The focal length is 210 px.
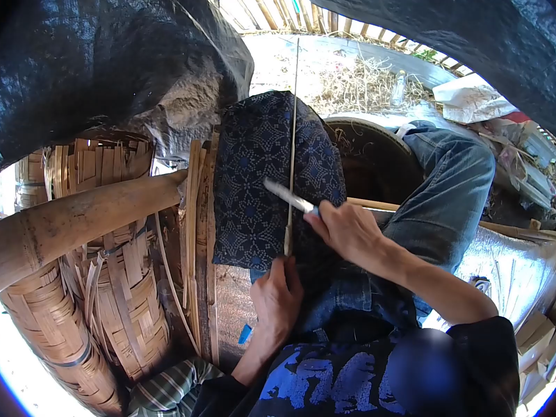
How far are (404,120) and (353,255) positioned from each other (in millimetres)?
858

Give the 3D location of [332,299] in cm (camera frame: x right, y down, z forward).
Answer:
(7.5, 12.7, 27.1)

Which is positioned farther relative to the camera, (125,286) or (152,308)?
(152,308)

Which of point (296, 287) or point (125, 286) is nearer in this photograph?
point (296, 287)

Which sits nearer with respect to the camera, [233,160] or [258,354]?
[258,354]

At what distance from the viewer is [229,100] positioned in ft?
1.72

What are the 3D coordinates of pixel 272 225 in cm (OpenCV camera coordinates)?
(-0.8, 2.7, 33.7)

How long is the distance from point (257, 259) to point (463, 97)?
1.08m

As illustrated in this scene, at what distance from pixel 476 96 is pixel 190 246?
48.65 inches

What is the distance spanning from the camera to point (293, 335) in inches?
11.60

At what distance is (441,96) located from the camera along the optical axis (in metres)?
0.68

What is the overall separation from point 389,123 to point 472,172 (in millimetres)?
604

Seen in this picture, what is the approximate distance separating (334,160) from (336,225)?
0.15 metres

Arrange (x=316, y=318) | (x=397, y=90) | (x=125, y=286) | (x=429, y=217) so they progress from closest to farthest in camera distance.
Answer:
(x=316, y=318)
(x=429, y=217)
(x=125, y=286)
(x=397, y=90)

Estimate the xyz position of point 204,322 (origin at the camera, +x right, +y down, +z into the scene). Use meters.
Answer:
(-0.244, 0.375, 0.599)

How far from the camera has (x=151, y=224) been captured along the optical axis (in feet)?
1.88

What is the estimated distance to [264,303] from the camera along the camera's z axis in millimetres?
282

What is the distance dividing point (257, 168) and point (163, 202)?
0.756 ft

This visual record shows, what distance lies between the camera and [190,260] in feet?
1.78

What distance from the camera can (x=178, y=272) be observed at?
2.006 feet

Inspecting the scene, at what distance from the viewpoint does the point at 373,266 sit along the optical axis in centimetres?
27.3

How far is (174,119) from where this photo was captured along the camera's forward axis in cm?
64.6

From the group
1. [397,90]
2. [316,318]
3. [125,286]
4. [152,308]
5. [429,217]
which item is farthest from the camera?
[397,90]
